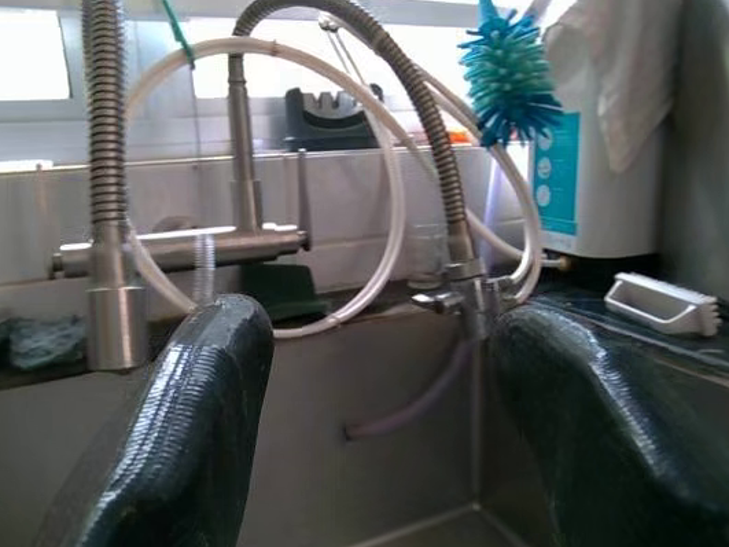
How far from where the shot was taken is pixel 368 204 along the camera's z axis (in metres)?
0.506

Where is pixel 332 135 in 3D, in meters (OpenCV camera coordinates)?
(-0.030, -0.128, 0.514)

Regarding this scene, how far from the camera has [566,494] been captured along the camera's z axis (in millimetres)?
77

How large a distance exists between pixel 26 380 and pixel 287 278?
20.4 cm

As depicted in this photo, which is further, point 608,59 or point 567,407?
point 608,59

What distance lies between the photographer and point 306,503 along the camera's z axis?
46.3cm

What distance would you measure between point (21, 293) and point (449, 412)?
1.207ft

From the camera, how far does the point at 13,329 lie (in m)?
0.367

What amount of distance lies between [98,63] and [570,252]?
0.387 meters

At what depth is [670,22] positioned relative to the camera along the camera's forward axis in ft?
1.378

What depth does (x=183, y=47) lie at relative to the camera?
376 millimetres

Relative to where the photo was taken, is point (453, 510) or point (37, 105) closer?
point (37, 105)

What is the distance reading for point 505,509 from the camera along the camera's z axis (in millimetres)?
503

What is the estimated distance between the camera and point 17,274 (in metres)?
0.396

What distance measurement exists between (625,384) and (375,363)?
404mm

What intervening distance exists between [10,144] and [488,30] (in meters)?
0.381

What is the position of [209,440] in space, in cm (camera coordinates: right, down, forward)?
(-1.8, 1.9, 6.2)

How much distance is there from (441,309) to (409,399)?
6.83 inches

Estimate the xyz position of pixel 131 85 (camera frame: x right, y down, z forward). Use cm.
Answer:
(-16.8, -13.5, 39.3)

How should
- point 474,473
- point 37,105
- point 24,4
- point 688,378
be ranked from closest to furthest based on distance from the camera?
point 688,378, point 24,4, point 37,105, point 474,473

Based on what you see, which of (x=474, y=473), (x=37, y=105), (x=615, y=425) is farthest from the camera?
(x=474, y=473)

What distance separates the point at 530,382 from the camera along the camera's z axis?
0.090 metres
